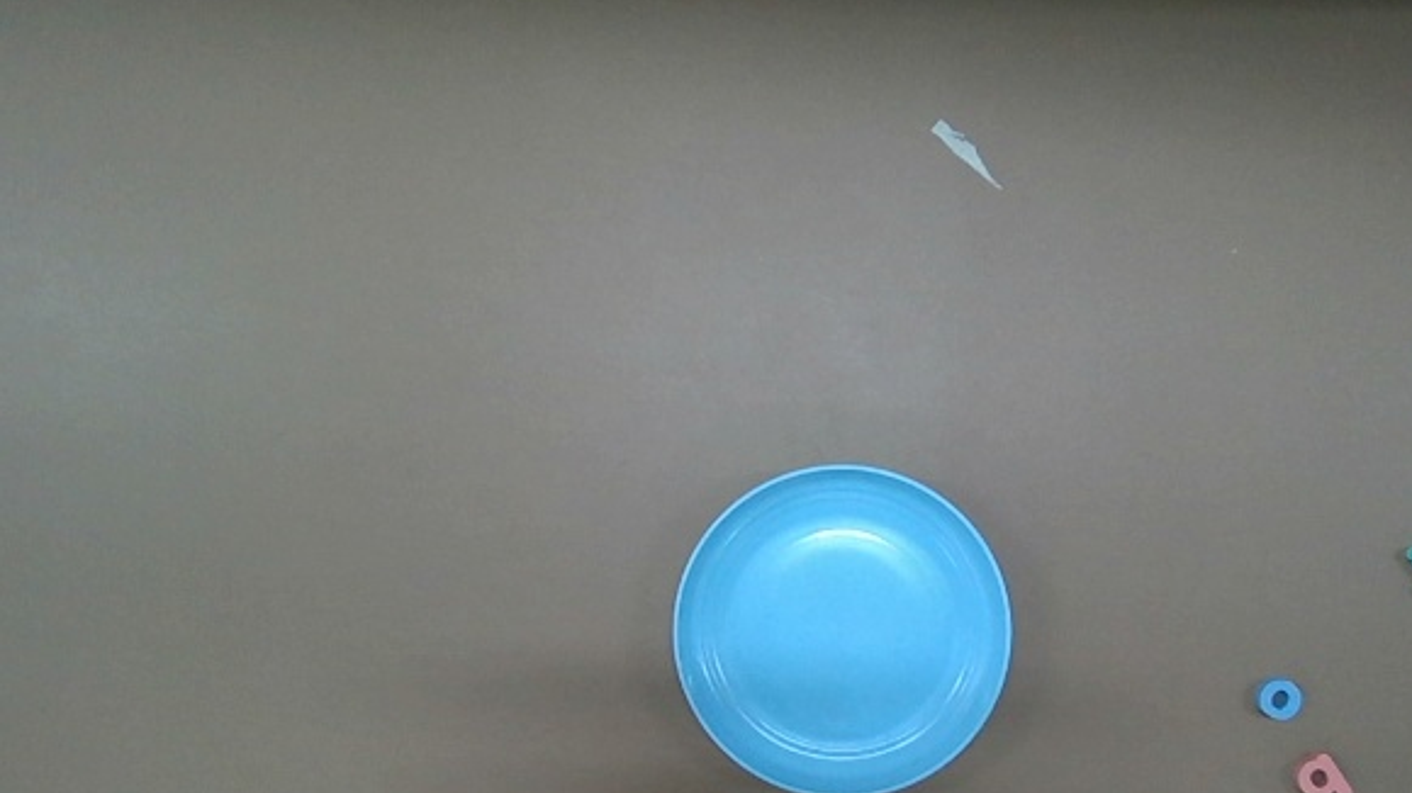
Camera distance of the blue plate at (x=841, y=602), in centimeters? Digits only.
57
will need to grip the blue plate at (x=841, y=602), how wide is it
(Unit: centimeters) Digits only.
19
